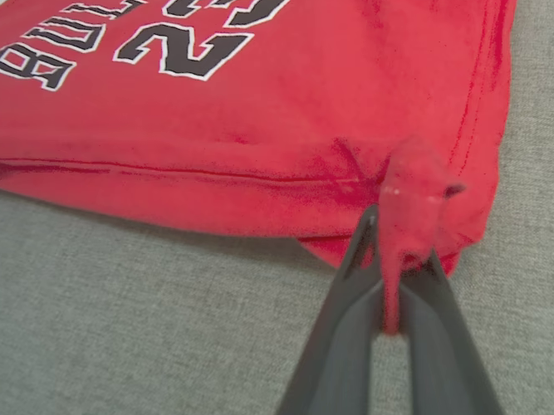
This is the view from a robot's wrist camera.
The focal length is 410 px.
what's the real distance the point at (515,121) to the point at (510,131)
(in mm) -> approx. 6 mm
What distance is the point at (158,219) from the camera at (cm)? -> approx. 17.4 cm
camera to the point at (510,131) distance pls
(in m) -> approx. 0.154 m
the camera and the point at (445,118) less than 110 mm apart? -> no
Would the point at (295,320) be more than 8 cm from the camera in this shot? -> yes
